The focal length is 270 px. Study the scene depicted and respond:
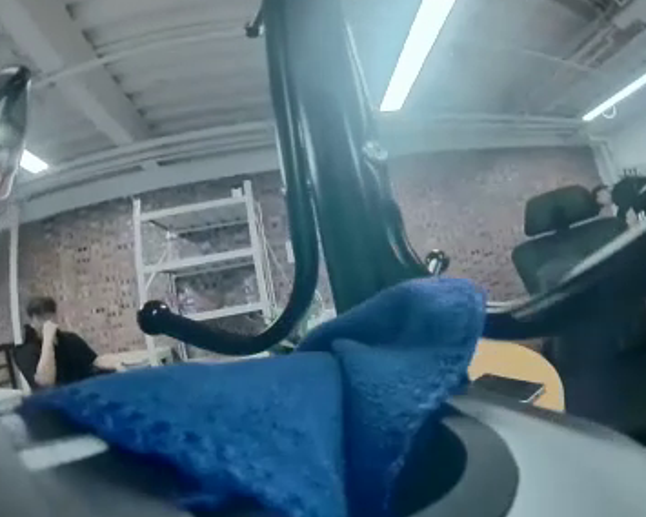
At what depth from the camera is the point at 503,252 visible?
2892 mm

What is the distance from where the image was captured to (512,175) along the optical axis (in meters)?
3.034

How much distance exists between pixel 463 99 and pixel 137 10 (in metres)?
3.431

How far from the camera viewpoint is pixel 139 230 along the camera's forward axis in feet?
6.758

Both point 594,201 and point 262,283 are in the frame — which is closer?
point 594,201

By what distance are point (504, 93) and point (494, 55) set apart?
895mm

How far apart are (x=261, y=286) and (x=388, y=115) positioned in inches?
80.85

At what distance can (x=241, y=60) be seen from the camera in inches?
77.82

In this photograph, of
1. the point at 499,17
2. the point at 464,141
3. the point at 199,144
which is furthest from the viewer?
the point at 464,141

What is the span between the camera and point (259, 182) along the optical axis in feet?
9.301

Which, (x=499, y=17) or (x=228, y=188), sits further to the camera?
(x=228, y=188)

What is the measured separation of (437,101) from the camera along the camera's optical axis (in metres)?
2.771

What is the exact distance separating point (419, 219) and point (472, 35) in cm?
193.9

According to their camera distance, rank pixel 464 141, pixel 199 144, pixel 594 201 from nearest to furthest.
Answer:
pixel 594 201 < pixel 199 144 < pixel 464 141

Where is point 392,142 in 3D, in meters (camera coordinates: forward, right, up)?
(2.905, 0.780, 1.325)

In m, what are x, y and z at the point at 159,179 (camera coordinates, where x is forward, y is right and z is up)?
(2.743, -1.806, 0.820)

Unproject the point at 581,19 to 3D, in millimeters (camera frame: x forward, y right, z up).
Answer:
(1346, 2447, 2274)

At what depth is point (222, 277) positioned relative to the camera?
8.848 ft

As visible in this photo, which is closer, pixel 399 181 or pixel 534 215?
pixel 534 215

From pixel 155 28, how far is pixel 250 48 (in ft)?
2.467

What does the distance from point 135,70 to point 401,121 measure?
100.72 inches

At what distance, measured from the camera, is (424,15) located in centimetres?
112.3

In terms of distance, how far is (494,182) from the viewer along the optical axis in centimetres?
299.4
